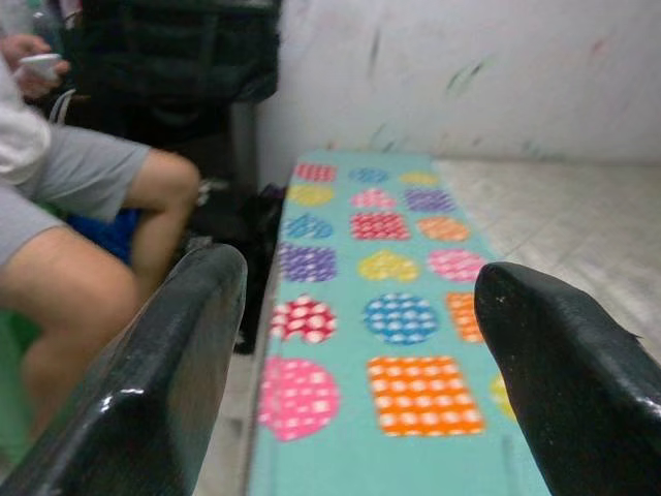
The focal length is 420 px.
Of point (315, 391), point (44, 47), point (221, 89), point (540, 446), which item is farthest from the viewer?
point (221, 89)

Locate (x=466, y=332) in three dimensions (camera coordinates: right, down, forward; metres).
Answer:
(0.206, 0.131, 0.658)

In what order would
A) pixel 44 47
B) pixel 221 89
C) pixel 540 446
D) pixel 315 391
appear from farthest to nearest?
pixel 221 89
pixel 44 47
pixel 315 391
pixel 540 446

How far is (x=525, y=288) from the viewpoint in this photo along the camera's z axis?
8.0 centimetres

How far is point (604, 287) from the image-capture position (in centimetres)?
78.5

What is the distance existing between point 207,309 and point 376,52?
1.40 meters

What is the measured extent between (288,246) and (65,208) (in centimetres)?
44.4

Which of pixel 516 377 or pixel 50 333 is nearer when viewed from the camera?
pixel 516 377

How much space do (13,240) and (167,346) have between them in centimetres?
63.4

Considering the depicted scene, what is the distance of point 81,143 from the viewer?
812 mm

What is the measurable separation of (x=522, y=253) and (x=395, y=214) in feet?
0.99

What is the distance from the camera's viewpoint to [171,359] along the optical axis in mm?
60

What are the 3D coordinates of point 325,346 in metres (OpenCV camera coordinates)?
(-0.013, 0.144, 0.614)

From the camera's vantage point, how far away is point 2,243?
1.792ft

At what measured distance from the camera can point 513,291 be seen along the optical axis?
8.4cm

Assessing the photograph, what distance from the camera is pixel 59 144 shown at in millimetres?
792

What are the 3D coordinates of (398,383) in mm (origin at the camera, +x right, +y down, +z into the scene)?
(84, 181, 559)

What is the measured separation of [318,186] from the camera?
3.762 ft

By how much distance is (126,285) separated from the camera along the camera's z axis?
0.59 metres

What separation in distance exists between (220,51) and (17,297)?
2.227 ft

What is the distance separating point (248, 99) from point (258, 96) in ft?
0.13

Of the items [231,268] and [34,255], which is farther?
[34,255]
